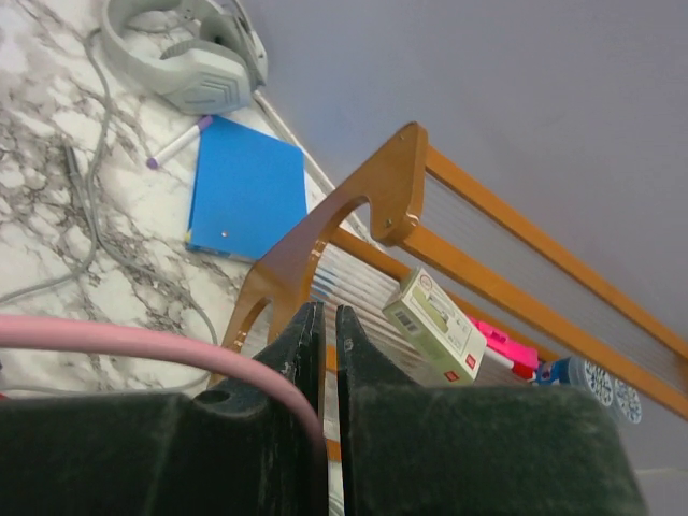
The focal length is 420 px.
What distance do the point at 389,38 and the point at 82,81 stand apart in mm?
380

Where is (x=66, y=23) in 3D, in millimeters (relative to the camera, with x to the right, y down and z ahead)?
(-353, -299, 523)

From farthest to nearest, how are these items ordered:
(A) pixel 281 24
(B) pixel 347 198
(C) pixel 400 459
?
(A) pixel 281 24
(B) pixel 347 198
(C) pixel 400 459

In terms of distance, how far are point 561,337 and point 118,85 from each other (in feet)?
1.899

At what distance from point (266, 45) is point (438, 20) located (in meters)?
0.279

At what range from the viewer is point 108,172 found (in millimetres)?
478

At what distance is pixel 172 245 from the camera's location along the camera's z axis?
48.9cm

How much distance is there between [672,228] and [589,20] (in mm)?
238

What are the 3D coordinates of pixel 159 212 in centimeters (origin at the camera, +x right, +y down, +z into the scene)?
(-22.2, -5.8, 49.6)

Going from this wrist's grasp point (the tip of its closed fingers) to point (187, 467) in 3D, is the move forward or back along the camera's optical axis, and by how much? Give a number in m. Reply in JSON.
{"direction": "back", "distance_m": 0.107}

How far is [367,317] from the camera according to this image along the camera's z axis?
42.4cm

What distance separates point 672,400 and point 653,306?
5.57 inches

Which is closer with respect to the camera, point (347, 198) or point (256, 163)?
point (347, 198)

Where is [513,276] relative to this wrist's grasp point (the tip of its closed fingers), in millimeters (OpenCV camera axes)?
(152, -6, 221)

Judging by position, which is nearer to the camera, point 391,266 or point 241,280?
point 391,266

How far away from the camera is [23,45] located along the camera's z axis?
480 millimetres

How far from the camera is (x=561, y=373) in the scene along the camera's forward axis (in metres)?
0.497

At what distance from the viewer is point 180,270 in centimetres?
48.3

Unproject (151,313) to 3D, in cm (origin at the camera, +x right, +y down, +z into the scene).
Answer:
(-20.8, 5.5, 44.5)

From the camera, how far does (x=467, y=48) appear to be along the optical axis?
0.476m

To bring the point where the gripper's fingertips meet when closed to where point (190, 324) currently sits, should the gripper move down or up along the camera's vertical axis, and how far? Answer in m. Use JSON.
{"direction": "down", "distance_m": 0.050}

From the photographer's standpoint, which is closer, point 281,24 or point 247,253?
point 247,253

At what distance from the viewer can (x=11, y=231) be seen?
39.9 cm

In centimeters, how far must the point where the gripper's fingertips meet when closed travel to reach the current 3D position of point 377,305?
28.8

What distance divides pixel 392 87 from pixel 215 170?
0.258 metres

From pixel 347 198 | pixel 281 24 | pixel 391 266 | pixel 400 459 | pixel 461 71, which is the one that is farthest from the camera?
pixel 281 24

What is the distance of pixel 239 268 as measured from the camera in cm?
52.9
